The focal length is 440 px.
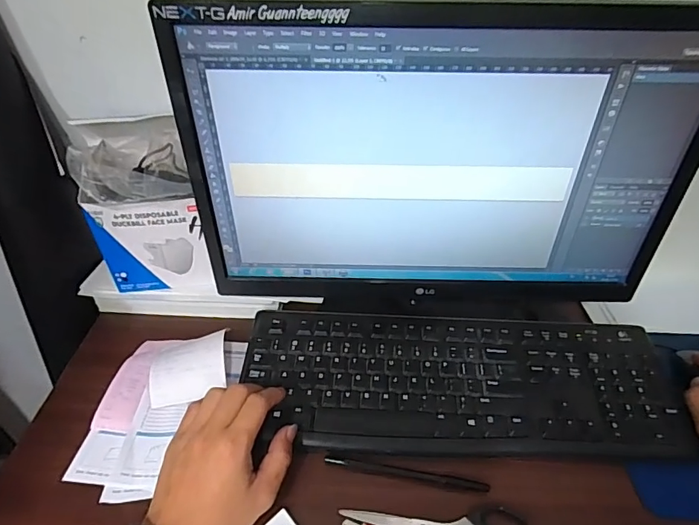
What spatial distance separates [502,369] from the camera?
0.456 metres

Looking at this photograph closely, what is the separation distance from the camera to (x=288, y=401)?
17.17 inches

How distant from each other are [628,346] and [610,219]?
161 mm

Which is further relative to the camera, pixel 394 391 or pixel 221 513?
pixel 394 391

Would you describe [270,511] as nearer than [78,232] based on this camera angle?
Yes

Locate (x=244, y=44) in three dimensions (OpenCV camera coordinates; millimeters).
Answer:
(-77, -160, 331)

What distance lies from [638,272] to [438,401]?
9.39 inches

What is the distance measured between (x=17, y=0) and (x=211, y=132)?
0.243 meters

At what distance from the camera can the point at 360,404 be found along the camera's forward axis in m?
0.436

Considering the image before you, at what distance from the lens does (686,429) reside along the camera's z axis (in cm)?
40.9

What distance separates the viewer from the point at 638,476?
0.395 m

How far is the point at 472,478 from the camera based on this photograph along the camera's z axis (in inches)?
15.34

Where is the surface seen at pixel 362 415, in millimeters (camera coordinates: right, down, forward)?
(13, 150, 430)

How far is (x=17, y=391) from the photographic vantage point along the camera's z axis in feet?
2.254

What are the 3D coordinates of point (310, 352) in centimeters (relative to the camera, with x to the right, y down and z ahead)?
(-4.1, 9.7, 47.4)

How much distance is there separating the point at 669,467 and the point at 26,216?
68.9cm

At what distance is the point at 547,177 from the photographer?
0.396 m

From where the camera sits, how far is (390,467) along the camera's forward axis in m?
0.404

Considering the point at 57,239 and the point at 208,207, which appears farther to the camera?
the point at 57,239

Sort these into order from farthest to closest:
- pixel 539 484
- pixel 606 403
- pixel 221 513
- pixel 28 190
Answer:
pixel 28 190, pixel 606 403, pixel 539 484, pixel 221 513

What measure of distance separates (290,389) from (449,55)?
332 millimetres

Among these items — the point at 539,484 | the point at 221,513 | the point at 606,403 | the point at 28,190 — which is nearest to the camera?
the point at 221,513
